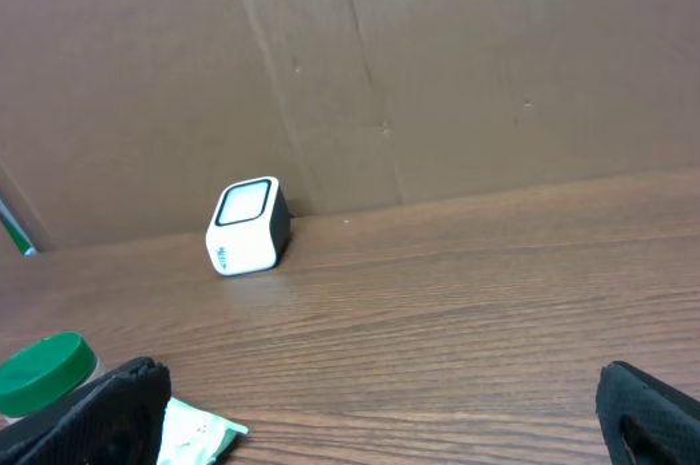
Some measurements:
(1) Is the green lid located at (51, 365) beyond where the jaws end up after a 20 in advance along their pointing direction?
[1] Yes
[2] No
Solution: [2] No
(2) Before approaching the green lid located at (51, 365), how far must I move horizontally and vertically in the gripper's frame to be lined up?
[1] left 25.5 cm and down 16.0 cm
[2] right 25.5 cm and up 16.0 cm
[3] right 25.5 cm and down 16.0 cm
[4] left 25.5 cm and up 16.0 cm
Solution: [1] left 25.5 cm and down 16.0 cm
